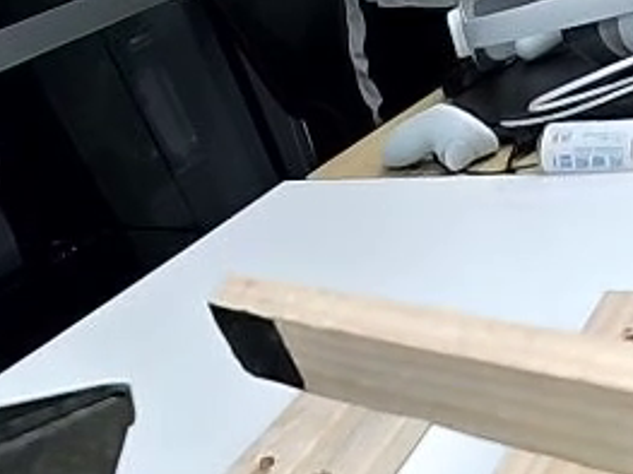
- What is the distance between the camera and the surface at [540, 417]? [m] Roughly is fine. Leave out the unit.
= 0.12
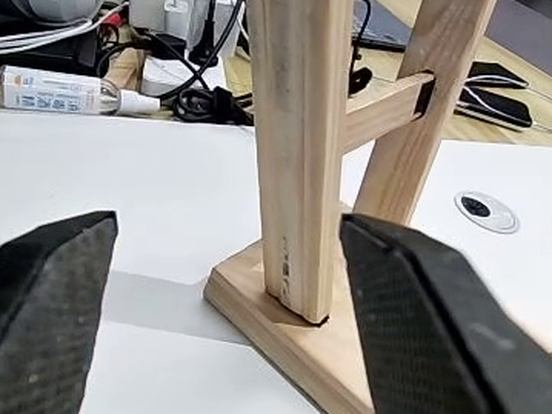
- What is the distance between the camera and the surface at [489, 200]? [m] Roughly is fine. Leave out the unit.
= 0.48
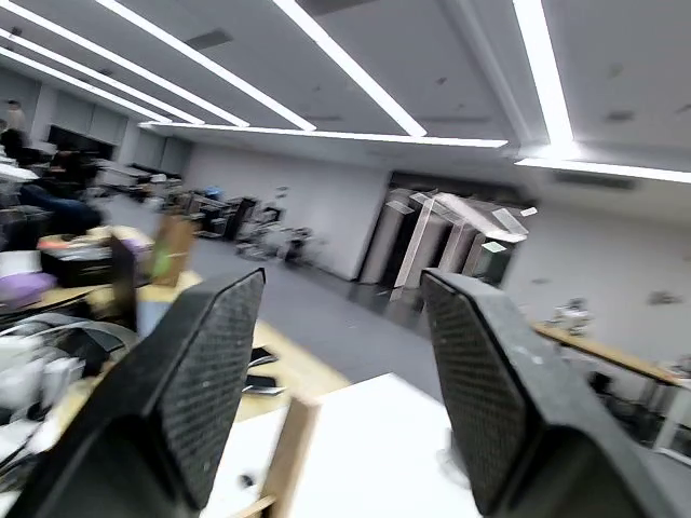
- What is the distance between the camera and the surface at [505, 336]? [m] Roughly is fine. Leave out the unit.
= 0.06
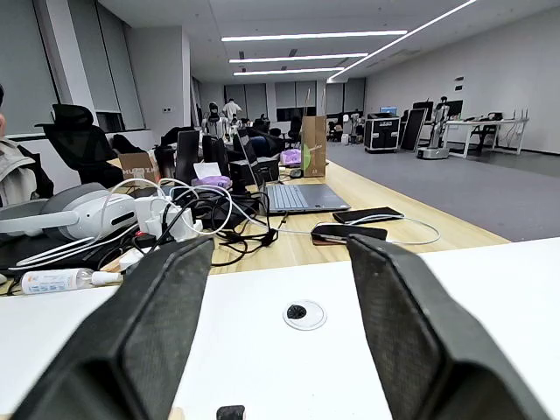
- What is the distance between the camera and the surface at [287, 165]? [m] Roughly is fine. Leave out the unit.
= 1.55
